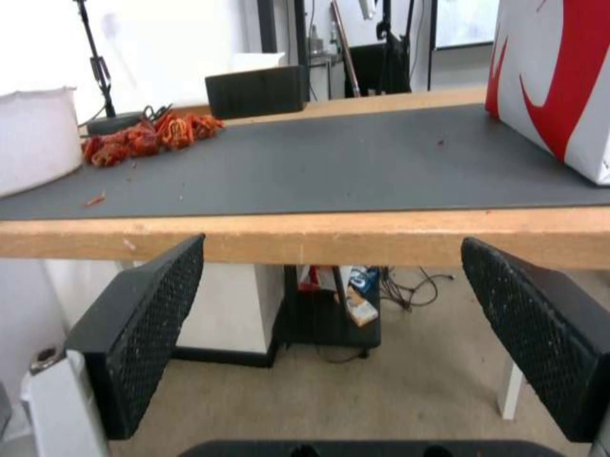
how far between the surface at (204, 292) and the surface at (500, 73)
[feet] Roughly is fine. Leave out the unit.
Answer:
4
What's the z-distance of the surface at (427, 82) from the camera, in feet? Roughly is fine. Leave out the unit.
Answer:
8
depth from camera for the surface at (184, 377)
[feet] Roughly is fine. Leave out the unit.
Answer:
4
